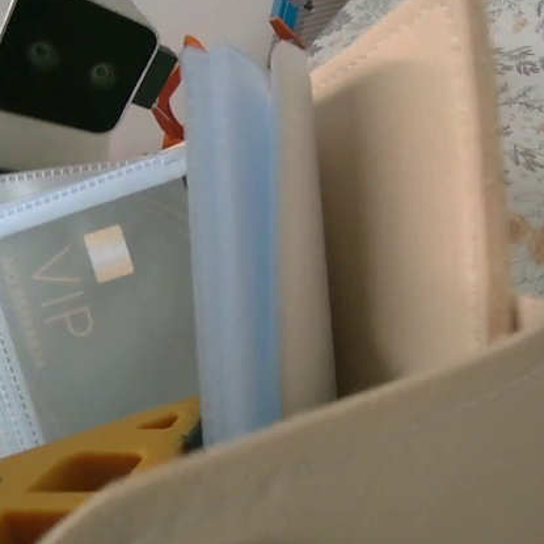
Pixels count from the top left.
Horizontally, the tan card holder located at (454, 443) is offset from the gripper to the right.
